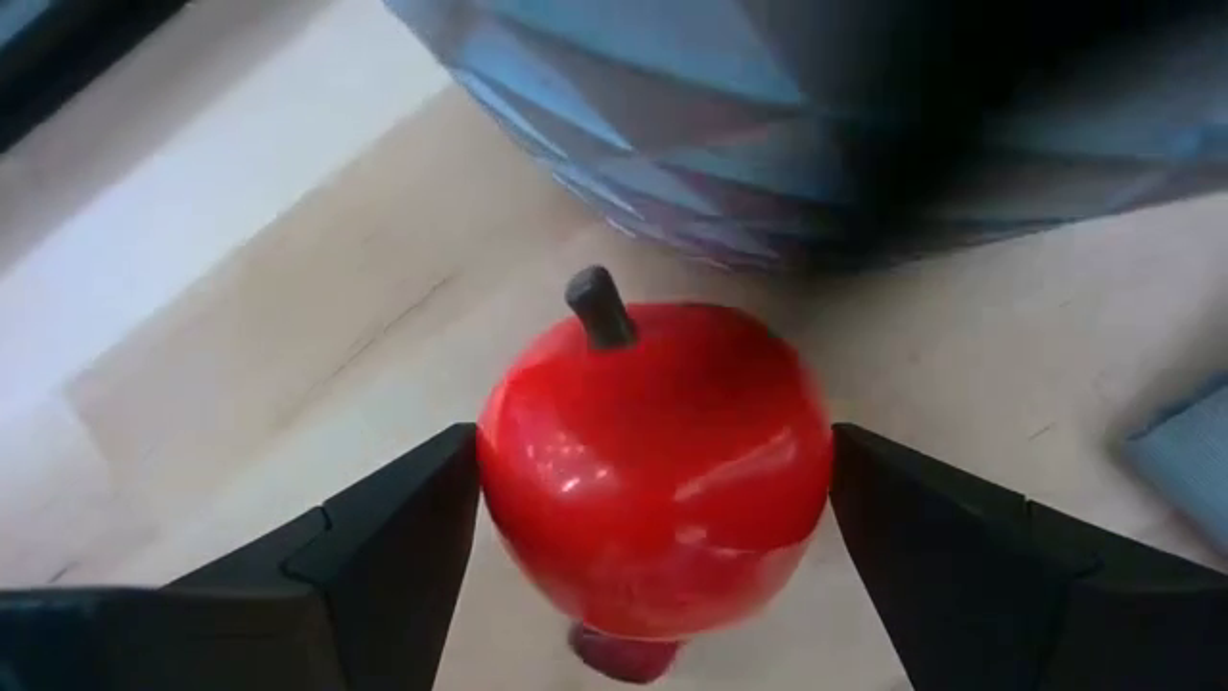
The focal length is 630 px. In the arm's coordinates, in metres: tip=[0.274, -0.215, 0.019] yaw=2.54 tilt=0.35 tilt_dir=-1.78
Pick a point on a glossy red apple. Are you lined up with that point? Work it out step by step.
Glossy red apple: pixel (653, 471)
Spot straight below the gripper: (670, 448)
Offset right in the image ≈ -0.002 m
Offset up in the image ≈ 0.002 m
Image right, in the arm's axes = (cos(yaw), sin(yaw)) = (cos(2.54), sin(2.54)) = (-0.824, 0.566)
Image up, in the arm's axes = (-sin(yaw), cos(yaw)) = (-0.566, -0.824)
Move = offset right * image right + offset up * image up = -0.002 * (-0.824, 0.566) + 0.002 * (-0.566, -0.824) = (0.001, -0.003) m
New position = tip + move = (0.274, -0.215) + (0.001, -0.003) = (0.275, -0.218) m
Distance to move = sqrt(0.001^2 + (-0.003)^2) = 0.003 m
Lined up (within 0.02 m)? 0.003 < 0.02, so yes
